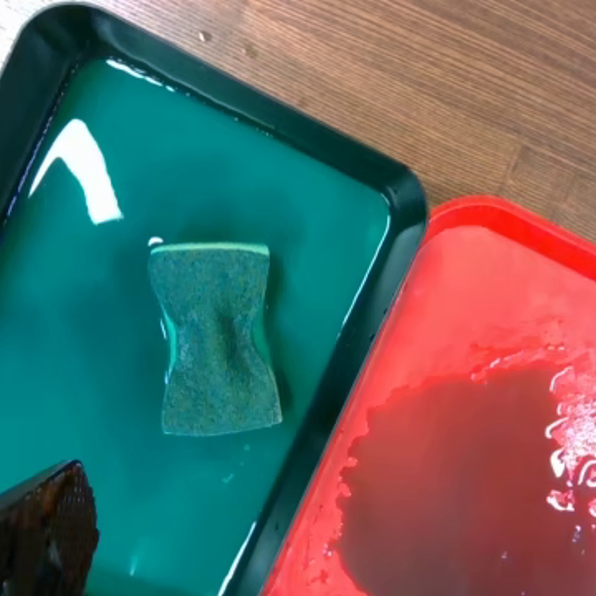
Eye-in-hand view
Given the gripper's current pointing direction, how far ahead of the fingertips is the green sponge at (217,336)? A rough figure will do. Approximately 15 centimeters
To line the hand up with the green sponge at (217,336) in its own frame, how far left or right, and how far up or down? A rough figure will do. 7 centimeters left / 5 centimeters down
